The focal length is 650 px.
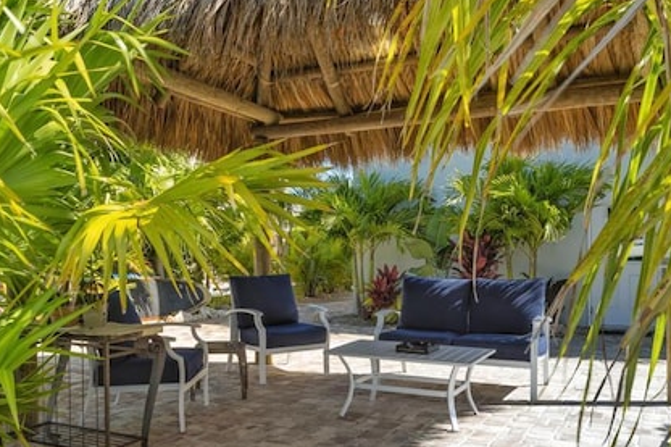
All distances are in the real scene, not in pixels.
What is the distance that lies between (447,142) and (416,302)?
538 centimetres

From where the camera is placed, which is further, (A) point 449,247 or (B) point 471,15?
(A) point 449,247

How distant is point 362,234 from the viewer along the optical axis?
1197cm

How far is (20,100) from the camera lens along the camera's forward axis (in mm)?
2232

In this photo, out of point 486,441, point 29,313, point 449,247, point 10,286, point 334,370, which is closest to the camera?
point 29,313

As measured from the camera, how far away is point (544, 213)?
10.1m

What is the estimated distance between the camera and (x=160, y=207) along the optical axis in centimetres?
200

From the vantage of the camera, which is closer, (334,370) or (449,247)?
(334,370)

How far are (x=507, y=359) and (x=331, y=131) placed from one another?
2.92 meters

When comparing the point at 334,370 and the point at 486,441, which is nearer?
the point at 486,441

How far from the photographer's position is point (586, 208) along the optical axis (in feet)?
3.99

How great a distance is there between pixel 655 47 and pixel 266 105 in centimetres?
591

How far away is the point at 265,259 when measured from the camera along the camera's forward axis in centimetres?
778

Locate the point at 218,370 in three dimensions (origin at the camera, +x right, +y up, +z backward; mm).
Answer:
(-1252, -1572, -6905)

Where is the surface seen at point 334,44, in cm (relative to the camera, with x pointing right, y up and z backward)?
(-1, 134, -497)

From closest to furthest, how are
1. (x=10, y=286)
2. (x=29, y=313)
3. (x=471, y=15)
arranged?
(x=471, y=15)
(x=29, y=313)
(x=10, y=286)

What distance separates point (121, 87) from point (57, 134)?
135 inches

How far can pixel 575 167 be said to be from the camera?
1063 cm

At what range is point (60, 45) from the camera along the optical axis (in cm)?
196

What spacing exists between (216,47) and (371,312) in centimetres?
746

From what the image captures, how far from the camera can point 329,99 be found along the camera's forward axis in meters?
6.91

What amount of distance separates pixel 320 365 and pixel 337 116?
271 cm

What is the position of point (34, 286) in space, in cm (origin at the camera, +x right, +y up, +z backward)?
(-117, -25, -253)
